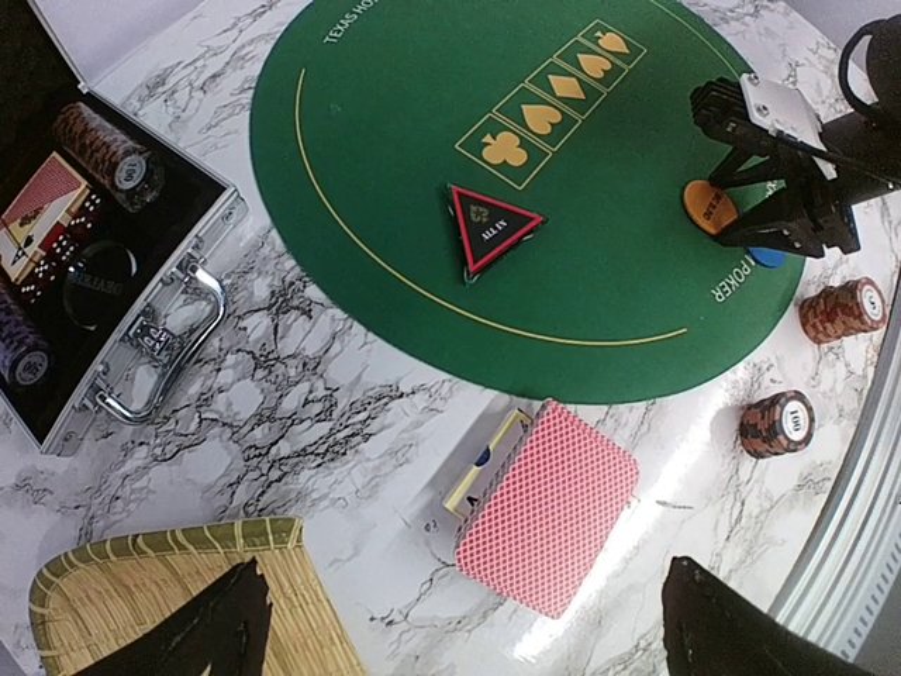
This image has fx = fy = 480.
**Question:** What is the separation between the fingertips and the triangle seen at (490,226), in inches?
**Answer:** Around 9.0 inches, I'd say.

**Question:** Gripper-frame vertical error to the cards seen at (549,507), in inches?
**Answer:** The up/down move of the end effector in its own frame that lines it up with the cards seen at (549,507) is 3.1 inches down.

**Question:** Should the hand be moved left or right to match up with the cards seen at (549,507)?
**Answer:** It's right for the cards seen at (549,507).

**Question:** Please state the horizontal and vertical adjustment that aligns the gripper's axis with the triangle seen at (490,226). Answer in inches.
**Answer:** It's 0.7 inches to the right and 1.4 inches up in the gripper's frame.

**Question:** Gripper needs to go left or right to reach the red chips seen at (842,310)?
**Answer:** Should be right.

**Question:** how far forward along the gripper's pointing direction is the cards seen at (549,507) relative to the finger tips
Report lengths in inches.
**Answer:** Roughly 4.3 inches.

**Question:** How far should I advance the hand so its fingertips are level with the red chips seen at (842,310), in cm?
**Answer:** 19.1 centimetres along the approach axis.

